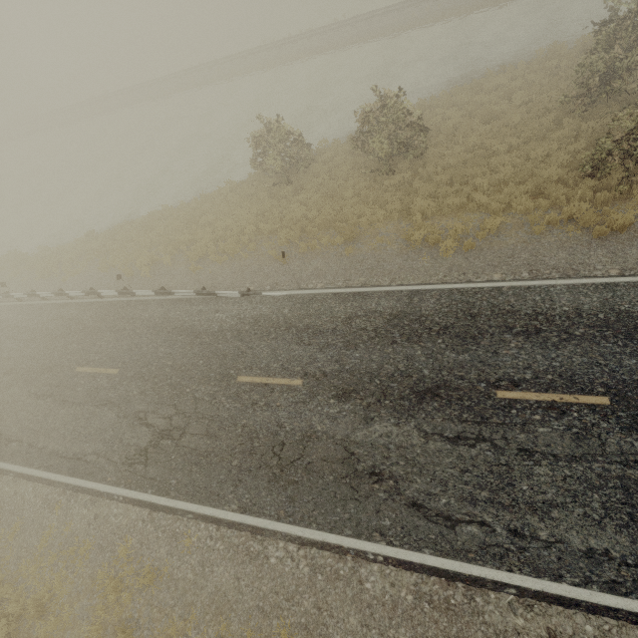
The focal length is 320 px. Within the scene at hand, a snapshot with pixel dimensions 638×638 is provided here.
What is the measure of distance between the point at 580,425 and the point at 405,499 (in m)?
4.20

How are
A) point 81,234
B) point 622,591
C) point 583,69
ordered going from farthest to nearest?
point 81,234, point 583,69, point 622,591

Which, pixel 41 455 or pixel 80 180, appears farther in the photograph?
pixel 80 180

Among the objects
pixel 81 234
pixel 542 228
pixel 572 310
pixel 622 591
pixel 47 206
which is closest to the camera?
pixel 622 591

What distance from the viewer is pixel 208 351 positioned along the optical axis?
1127 centimetres

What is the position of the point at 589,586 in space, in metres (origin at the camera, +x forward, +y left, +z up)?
(5.71, -4.85, -4.79)

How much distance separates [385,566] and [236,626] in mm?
3475

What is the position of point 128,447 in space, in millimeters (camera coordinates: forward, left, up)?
(9969, 5966, -4003)

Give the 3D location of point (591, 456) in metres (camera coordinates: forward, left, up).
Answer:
(6.68, -5.71, -2.87)

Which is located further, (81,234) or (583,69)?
(81,234)

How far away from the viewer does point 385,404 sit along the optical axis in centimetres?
848

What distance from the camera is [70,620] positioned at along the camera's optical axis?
7.83 meters

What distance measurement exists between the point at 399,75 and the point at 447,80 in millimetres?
4101

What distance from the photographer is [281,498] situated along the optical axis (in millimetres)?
7922

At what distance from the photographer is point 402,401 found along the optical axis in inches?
331

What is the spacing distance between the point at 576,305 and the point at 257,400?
933cm

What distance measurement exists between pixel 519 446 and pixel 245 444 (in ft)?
22.4

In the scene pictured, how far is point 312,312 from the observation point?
11078 mm

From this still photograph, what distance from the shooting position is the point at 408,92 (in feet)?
65.6

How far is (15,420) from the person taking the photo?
39.4 feet

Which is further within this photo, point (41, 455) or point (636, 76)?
point (636, 76)
